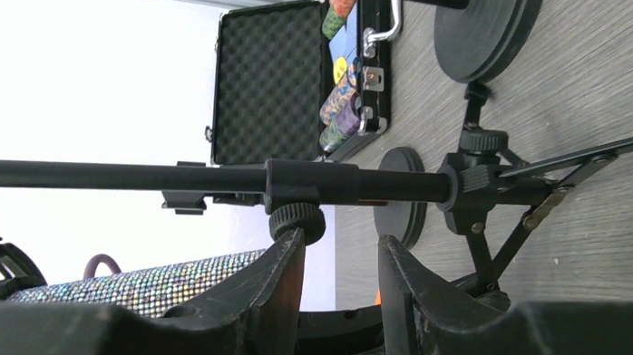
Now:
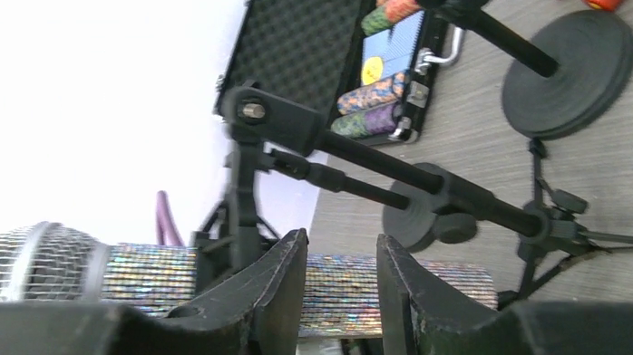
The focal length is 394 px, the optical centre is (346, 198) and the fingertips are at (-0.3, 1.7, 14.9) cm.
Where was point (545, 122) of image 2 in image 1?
[475, 59]
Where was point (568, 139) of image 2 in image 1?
[508, 67]
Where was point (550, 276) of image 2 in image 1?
[520, 240]
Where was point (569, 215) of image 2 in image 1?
[492, 157]
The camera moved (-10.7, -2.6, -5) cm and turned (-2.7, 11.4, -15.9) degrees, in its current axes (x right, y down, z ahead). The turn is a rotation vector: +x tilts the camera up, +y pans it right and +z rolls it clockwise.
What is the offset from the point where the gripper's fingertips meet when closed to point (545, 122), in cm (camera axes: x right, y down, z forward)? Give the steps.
Same point in image 1: (475, 59)
Lens distortion: small
Corrected for the turn = (475, 59) rotated by (2.7, -11.4, 15.9) degrees = (429, 75)
Shift in x = 429 - 545 = -116 px
Pixels from centre = 429 - 346 = 83 px
Depth = (focal length * move right - pixels from centre * move ahead) / shift = (394 * (-10.7) - 83 * (-5)) / (-116) = (-4215.8 - (-415)) / (-116) = -3800.8 / (-116) = 32.8 cm
Right of the camera: about 16.7 cm
Down from the camera: about -6.4 cm
Offset = (right, down, depth) - fingertips = (16.7, -6.4, 32.8) - (-0.3, 1.7, 14.9) = (17.0, -8.1, 17.9) cm
Between the fingers? no
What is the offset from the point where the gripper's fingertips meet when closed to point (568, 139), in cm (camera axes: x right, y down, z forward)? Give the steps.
Same point in image 1: (508, 67)
Lens distortion: small
Corrected for the turn = (508, 67) rotated by (2.7, -11.4, 15.9) degrees = (455, 92)
Shift in x = 455 - 568 = -113 px
Pixels from centre = 455 - 346 = 109 px
Depth = (focal length * move right - pixels from centre * move ahead) / shift = (394 * (-10.7) - 109 * (-5)) / (-113) = (-4215.8 - (-545)) / (-113) = -3670.8 / (-113) = 32.5 cm
Right of the camera: about 18.4 cm
Down from the camera: about -5.0 cm
Offset = (right, down, depth) - fingertips = (18.4, -5.0, 32.5) - (-0.3, 1.7, 14.9) = (18.7, -6.7, 17.6) cm
Between the fingers? no
